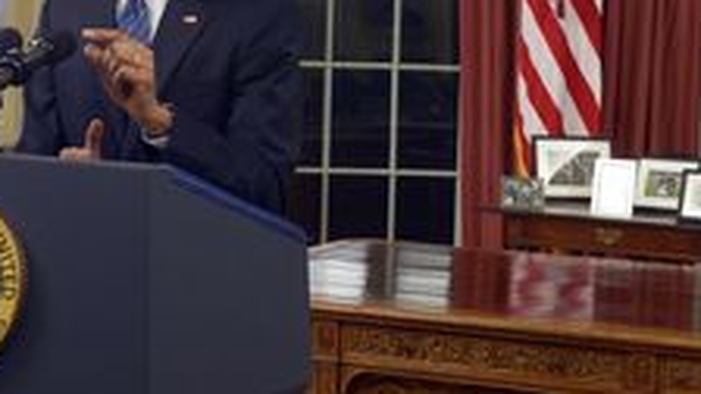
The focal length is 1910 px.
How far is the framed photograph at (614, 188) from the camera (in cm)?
682.8
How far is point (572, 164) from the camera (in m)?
7.027
